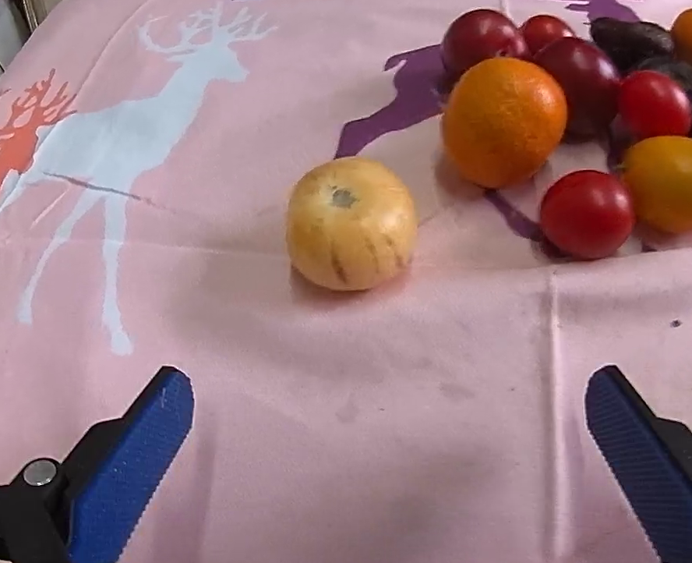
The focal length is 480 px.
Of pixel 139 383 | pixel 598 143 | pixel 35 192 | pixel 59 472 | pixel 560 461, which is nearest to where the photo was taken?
pixel 59 472

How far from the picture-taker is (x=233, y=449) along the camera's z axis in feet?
0.44

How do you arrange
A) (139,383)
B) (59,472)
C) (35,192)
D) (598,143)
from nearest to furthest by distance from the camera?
(59,472), (139,383), (598,143), (35,192)

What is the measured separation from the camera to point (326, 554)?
0.380 ft

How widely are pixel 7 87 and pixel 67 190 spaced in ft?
0.56

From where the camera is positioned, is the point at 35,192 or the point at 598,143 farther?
the point at 35,192

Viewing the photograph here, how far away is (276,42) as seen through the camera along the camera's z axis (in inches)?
9.51

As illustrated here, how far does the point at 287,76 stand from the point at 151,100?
77 millimetres

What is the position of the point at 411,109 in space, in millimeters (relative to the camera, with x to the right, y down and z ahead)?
(28, -74, 197)

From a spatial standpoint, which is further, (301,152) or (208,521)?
(301,152)

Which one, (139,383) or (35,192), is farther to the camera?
(35,192)

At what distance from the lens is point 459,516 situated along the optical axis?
11.5 centimetres

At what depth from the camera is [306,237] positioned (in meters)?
0.14

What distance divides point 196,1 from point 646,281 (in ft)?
1.07

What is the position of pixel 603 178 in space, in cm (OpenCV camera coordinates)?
(8.1, -3.1, 13.3)

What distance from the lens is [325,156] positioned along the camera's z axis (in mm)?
191

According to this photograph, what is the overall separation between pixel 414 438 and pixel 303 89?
0.17 metres

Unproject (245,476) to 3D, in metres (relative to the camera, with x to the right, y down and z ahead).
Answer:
(-0.030, 0.057, 0.130)

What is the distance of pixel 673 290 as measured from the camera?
0.13 m

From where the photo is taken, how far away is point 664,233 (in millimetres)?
146

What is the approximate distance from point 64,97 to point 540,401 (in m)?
0.30

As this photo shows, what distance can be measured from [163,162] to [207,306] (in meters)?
0.08

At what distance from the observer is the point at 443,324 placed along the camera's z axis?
0.471ft
